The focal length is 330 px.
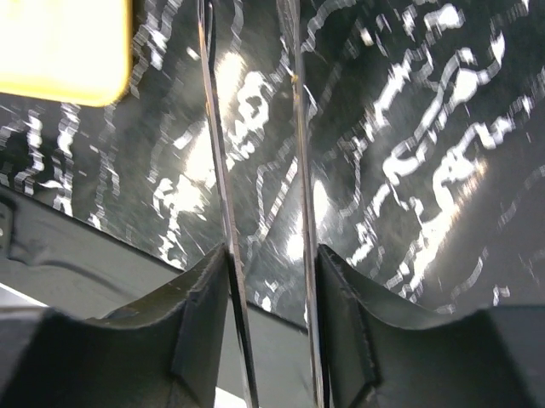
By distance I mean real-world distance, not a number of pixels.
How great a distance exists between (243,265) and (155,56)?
0.659 ft

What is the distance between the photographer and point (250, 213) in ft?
1.001

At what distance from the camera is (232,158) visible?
0.955ft

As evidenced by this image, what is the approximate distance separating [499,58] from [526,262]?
0.165 metres

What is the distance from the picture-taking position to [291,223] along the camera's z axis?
0.988 feet

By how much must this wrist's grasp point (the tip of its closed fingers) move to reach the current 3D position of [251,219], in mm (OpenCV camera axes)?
(-21, -8, 158)

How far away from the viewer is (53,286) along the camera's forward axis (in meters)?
0.372

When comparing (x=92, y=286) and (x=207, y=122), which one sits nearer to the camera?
(x=207, y=122)

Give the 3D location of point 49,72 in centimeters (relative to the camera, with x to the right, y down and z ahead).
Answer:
(-20.1, -12.0, 29.3)

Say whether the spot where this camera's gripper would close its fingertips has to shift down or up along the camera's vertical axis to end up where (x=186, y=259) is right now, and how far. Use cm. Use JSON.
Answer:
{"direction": "down", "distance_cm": 3.3}

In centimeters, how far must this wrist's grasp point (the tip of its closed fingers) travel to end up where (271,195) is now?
15.0

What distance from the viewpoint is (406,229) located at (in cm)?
28.3

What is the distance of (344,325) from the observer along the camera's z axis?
0.276 feet

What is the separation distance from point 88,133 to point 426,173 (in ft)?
0.991

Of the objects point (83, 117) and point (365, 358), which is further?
point (83, 117)

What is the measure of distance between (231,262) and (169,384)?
0.076 meters

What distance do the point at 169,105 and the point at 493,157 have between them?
0.266 metres

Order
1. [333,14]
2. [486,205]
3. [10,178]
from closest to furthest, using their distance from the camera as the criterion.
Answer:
1. [333,14]
2. [486,205]
3. [10,178]

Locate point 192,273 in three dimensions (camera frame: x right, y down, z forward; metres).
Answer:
(-0.026, 0.021, 0.105)

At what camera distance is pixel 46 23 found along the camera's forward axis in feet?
0.917

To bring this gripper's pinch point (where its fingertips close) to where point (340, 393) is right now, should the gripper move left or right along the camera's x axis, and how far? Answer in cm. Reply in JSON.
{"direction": "right", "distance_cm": 2.0}

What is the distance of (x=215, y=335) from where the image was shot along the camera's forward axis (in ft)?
0.359

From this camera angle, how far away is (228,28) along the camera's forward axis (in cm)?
25.8

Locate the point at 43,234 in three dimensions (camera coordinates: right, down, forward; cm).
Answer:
(-25.0, 2.9, 35.4)

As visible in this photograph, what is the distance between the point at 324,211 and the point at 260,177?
64 mm

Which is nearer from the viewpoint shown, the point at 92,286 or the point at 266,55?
the point at 266,55

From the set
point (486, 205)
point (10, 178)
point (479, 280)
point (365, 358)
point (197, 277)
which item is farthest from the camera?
point (10, 178)
